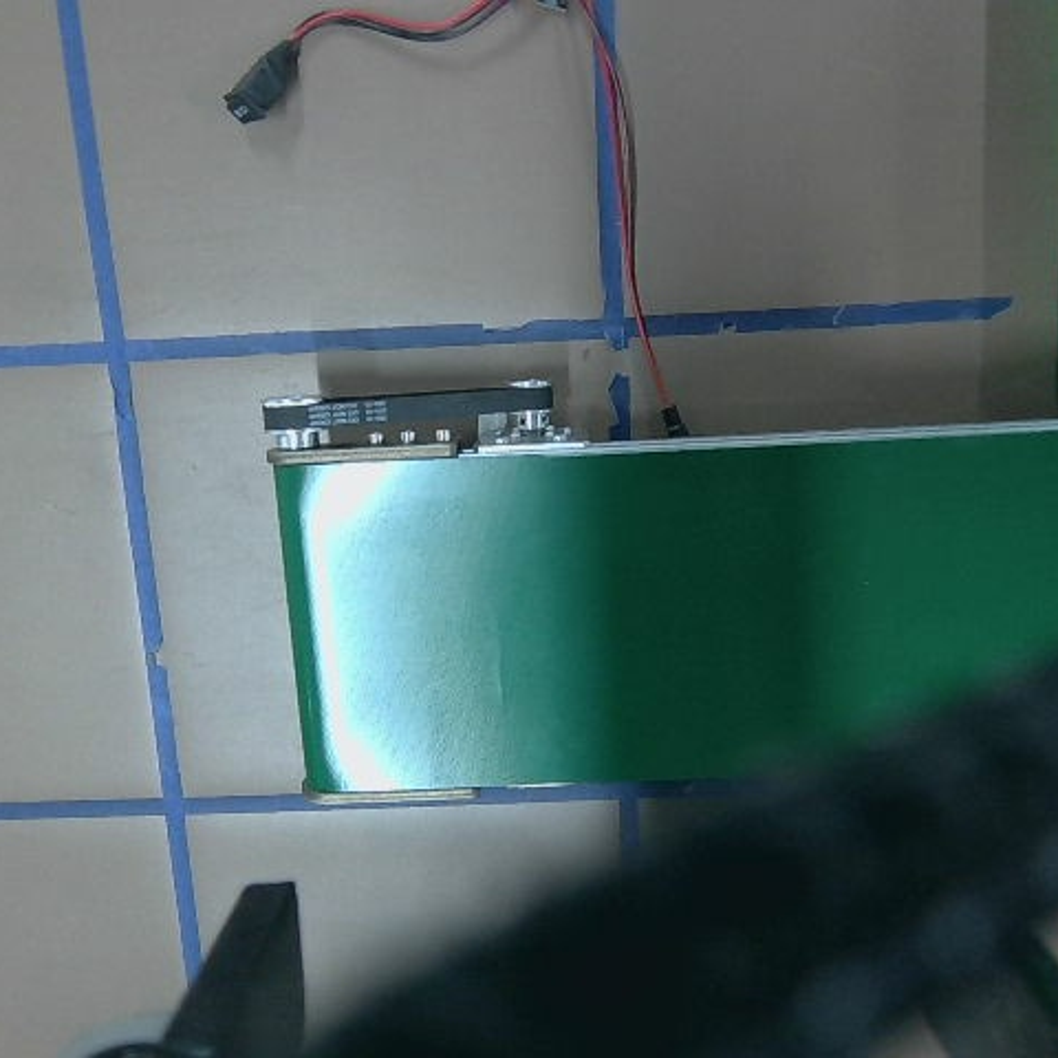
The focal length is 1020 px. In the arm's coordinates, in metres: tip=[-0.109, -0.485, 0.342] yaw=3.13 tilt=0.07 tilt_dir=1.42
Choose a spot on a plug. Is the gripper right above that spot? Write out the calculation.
Plug: pixel (263, 87)
Where the gripper would land: (561, 550)
Error right in the picture ~ -0.125 m
Error up in the picture ~ 0.200 m
Picture right, in the arm's axes = (cos(yaw), sin(yaw)) = (cos(3.13), sin(3.13)) = (-1.000, 0.012)
Picture up, in the arm's axes = (-sin(yaw), cos(yaw)) = (-0.012, -1.000)
Move = error right * picture right + error up * picture up = -0.125 * (-1.000, 0.012) + 0.200 * (-0.012, -1.000) = (0.123, -0.202) m
Goal = tip + move = (-0.109, -0.485) + (0.123, -0.202) = (0.014, -0.687) m
Length of the move = sqrt(0.123**2 + (-0.202)**2) = 0.237 m
Lined up (within 0.02 m)? 0.237 >= 0.02, so no
